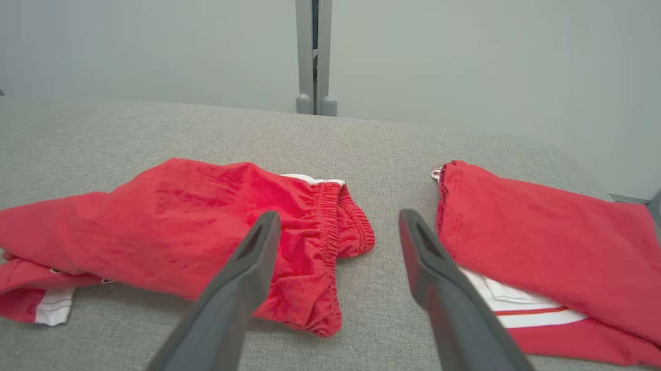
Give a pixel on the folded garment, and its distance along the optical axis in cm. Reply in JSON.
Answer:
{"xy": [549, 245], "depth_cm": 25.3}

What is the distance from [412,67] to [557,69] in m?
0.325

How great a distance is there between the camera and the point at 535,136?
789 mm

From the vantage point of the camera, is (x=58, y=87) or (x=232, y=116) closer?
(x=232, y=116)

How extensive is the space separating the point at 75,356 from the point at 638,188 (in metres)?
1.232

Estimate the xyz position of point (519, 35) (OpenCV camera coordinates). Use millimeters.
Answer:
(412, -328, 655)

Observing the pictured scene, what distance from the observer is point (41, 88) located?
89.1cm

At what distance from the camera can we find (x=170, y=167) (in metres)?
0.229

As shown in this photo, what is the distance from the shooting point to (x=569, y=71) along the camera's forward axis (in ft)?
2.228

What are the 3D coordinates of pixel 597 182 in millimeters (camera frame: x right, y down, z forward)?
(360, -4, 398)

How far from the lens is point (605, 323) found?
215mm

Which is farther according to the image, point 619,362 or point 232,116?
point 232,116

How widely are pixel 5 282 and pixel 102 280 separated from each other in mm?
59

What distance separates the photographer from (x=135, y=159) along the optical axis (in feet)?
1.128

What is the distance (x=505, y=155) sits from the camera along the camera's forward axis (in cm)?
40.5

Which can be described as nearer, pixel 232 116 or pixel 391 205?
pixel 391 205

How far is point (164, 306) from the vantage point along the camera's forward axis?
21.9 centimetres

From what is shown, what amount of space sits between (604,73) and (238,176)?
33.34 inches
